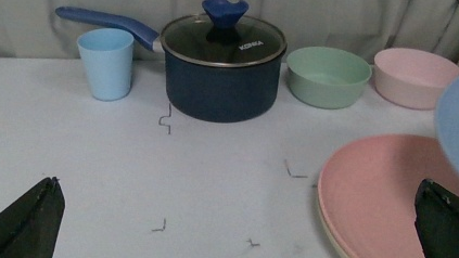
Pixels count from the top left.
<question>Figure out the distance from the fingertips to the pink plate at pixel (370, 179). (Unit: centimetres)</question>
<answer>The fingertips are 40.6 cm from the pink plate at pixel (370, 179).</answer>
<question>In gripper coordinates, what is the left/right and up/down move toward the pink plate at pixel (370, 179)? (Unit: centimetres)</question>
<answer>The alignment correction needed for the pink plate at pixel (370, 179) in the gripper's own frame is 18.2 cm to the right and 24.1 cm down.</answer>
